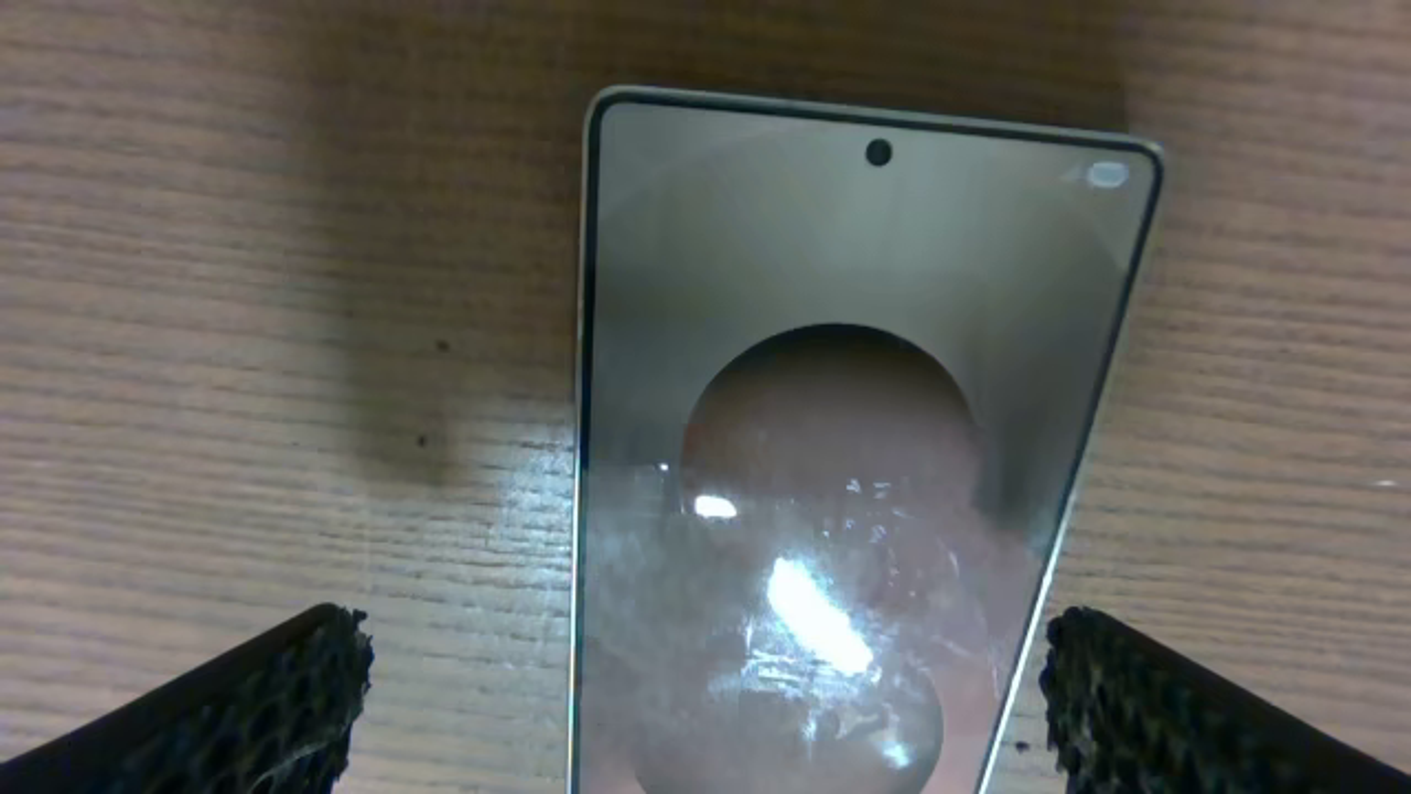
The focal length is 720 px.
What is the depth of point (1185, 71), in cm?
10.0
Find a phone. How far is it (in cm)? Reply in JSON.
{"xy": [860, 265], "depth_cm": 10.0}
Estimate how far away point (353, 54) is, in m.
0.099
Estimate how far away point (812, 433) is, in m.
0.109
